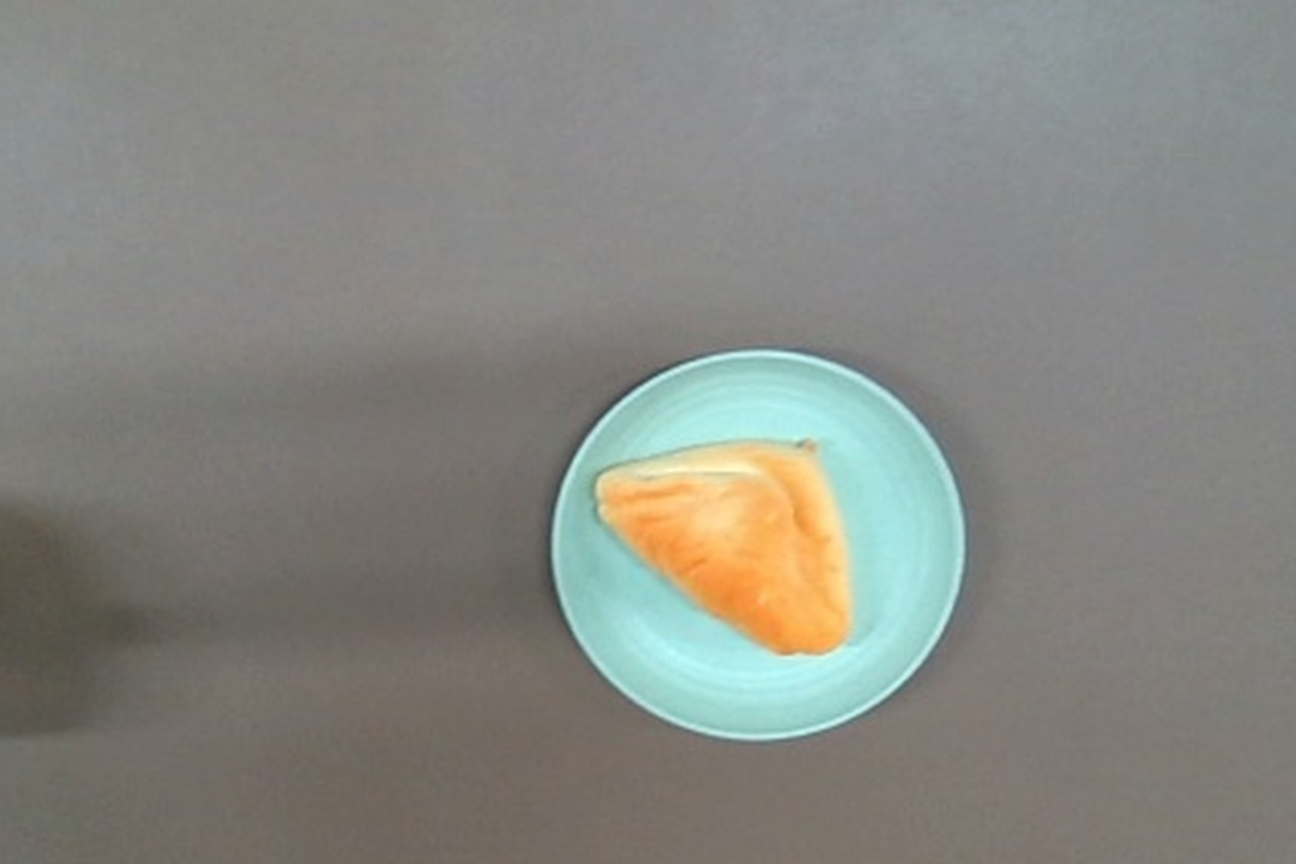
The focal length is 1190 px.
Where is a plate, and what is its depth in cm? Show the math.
Position in the image: (687, 666)
Opposite edges: (553, 545), (963, 545)
Span in pixels = 963 - 553 = 410 px
Physical span: about 20.2 cm
Distance = focal length * physical span / span in pixels = 1190 * 20.2 / 410 = 58.6 cm
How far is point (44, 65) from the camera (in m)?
0.565
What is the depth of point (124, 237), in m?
0.587
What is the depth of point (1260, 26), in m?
0.512
